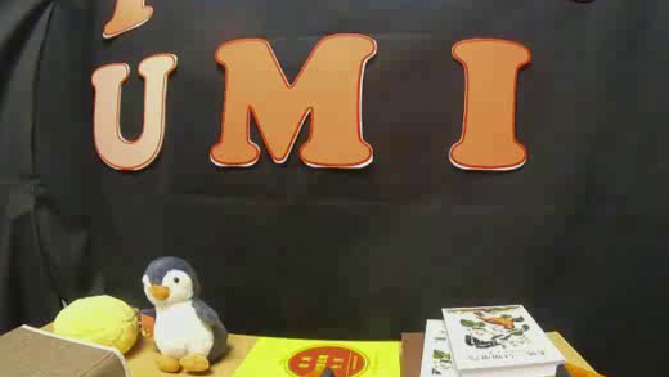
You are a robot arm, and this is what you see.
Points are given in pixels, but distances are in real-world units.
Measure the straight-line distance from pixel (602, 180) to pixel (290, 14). approx. 799 mm
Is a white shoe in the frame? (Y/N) N
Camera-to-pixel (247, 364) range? approx. 592 mm
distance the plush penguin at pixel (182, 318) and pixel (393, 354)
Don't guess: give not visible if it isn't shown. approx. 360 mm
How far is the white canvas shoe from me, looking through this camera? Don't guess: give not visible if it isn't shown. not visible
